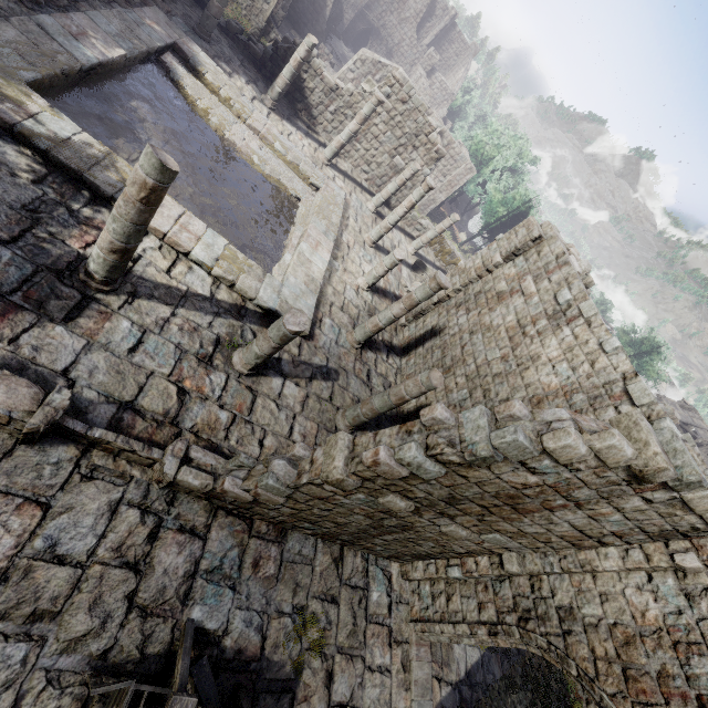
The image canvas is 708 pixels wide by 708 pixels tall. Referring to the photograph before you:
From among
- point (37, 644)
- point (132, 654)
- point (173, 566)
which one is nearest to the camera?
point (37, 644)

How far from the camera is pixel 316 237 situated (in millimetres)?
13570

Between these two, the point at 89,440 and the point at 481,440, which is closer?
the point at 481,440

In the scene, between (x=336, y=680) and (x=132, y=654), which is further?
(x=336, y=680)

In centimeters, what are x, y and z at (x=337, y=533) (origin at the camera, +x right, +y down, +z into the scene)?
(-35, 396, 779)

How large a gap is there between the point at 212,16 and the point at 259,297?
527 inches

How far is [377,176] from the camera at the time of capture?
2100 cm

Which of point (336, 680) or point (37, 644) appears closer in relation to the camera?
point (37, 644)

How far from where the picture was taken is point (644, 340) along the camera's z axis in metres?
61.0

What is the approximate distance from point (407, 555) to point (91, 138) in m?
12.5

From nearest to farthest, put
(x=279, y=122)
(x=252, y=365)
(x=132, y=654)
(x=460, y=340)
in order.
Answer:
(x=132, y=654), (x=252, y=365), (x=460, y=340), (x=279, y=122)

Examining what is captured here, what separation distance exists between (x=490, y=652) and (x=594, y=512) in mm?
8099

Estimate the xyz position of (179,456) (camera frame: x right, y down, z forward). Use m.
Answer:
(-3.04, 1.78, 6.17)

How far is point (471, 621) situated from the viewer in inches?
307

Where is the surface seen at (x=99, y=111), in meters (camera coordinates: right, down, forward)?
(-6.85, -6.53, 9.52)

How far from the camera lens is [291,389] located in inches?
380

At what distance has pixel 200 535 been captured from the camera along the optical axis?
650 cm

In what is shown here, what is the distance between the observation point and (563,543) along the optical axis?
6.71 m

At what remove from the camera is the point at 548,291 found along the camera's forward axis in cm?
1120

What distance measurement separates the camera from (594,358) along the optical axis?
901cm

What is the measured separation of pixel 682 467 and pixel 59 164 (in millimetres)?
12266

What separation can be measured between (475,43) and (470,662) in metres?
63.4

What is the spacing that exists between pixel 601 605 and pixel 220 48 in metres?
23.0
